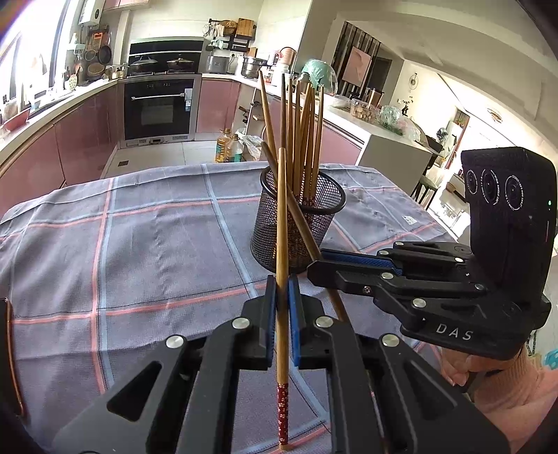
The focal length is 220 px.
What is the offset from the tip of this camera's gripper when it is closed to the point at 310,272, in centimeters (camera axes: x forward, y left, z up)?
(0.1, -1.9, 0.6)

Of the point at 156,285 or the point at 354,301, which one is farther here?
the point at 354,301

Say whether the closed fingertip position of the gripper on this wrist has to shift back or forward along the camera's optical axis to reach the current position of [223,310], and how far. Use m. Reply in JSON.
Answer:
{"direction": "forward", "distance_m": 0.060}

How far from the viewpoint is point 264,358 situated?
6.6 centimetres

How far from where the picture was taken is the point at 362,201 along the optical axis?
0.413m

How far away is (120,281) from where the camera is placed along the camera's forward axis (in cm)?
17.3

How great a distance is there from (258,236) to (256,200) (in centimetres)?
11.2

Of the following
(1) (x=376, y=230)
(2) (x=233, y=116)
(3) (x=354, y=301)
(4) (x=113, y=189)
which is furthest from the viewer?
(2) (x=233, y=116)

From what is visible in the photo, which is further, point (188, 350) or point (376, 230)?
point (376, 230)

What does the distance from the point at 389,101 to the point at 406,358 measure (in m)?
5.026

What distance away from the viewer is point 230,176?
1.165 feet

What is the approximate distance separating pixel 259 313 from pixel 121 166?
2127 millimetres

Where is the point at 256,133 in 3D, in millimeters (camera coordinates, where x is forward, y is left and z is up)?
(1653, 200, 758)

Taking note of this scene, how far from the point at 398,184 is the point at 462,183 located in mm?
4049

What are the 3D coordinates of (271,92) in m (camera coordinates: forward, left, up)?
(1.199, 0.062, 0.864)

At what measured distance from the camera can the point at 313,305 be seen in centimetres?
9.6

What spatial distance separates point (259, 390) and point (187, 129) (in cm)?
245.6

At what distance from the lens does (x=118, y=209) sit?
0.792ft

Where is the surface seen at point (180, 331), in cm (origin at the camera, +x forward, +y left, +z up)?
(16.2, 9.0, -9.5)

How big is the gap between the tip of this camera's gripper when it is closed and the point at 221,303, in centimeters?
9.6

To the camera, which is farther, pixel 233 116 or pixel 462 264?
pixel 233 116

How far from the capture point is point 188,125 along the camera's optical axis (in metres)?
2.007

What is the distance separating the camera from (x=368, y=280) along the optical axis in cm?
11.1

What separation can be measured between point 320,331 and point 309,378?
0.127 meters

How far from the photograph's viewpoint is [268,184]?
7.74 inches

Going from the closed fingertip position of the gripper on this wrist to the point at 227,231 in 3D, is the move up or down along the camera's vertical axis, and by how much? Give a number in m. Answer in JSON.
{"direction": "up", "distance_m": 0.028}

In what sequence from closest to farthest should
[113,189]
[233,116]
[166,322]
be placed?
[166,322], [113,189], [233,116]
